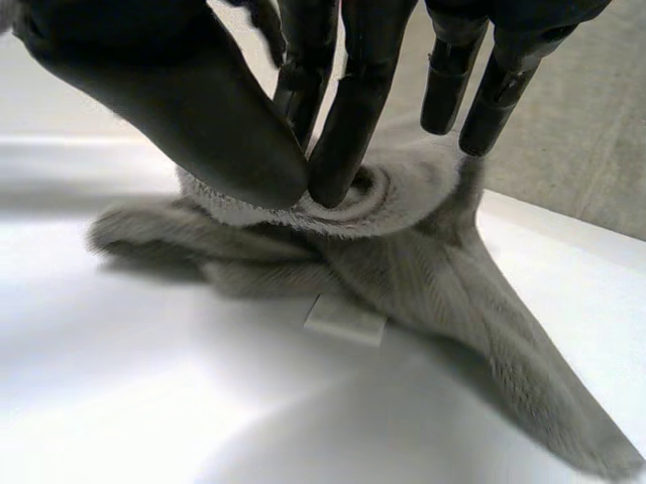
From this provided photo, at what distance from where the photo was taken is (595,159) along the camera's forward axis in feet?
1.881

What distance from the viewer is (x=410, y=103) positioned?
80.5 centimetres

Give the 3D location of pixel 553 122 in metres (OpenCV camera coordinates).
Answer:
(0.362, -0.180, 0.609)

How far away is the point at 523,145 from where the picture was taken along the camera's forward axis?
2.125ft

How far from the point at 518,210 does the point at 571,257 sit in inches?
7.21

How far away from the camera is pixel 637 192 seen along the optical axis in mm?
540

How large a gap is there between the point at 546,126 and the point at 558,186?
0.095 meters

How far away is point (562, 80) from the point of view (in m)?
0.591

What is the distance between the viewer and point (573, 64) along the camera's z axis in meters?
0.577

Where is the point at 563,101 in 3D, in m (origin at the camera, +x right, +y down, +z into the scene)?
(0.368, -0.207, 0.594)

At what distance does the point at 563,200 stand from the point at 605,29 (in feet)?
0.785

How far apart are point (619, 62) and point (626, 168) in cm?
14.5

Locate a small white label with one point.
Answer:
(345, 319)

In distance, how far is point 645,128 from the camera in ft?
1.723

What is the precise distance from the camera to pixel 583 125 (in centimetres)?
57.7
